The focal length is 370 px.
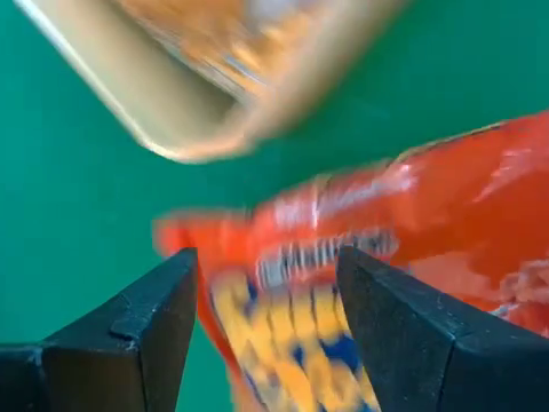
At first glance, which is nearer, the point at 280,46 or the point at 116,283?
the point at 280,46

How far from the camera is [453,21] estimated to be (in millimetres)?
135

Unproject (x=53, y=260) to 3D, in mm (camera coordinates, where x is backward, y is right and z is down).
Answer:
(-219, -138, 34)

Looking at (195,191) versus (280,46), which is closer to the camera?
(280,46)

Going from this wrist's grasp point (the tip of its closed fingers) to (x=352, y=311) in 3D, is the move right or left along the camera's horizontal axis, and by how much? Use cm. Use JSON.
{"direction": "right", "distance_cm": 1.9}

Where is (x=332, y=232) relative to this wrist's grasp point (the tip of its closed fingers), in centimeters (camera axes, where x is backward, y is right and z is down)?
(-1.2, 1.7, -1.0)

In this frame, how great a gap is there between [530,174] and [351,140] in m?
0.06

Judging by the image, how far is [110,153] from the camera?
0.634 feet

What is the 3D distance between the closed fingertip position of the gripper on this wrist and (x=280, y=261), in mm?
14

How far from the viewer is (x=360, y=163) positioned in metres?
0.15

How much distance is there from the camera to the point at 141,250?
0.20 m

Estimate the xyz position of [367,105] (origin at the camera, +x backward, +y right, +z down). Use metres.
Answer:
(-0.148, 0.036, -0.039)

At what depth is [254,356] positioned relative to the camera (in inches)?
5.05

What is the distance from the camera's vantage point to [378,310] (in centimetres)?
8.3

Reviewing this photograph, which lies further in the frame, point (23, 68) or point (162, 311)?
point (23, 68)

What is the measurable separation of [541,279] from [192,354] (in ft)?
0.51

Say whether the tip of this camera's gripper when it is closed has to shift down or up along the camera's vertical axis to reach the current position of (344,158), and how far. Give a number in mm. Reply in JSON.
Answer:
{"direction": "up", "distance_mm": 38}

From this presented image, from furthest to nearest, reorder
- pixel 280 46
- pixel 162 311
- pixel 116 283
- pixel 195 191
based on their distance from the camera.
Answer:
pixel 116 283 → pixel 195 191 → pixel 280 46 → pixel 162 311

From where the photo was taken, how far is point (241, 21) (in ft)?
0.52

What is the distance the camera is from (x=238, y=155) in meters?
0.17

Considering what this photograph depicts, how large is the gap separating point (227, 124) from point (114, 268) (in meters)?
0.11

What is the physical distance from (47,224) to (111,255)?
5.2cm

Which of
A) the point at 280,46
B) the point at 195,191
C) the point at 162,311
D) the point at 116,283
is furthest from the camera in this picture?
the point at 116,283

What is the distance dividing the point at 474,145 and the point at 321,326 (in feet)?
0.24

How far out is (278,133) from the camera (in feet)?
0.53

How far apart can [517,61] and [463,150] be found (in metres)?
0.04

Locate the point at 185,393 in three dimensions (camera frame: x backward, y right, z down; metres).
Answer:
(-0.199, -0.049, 0.102)
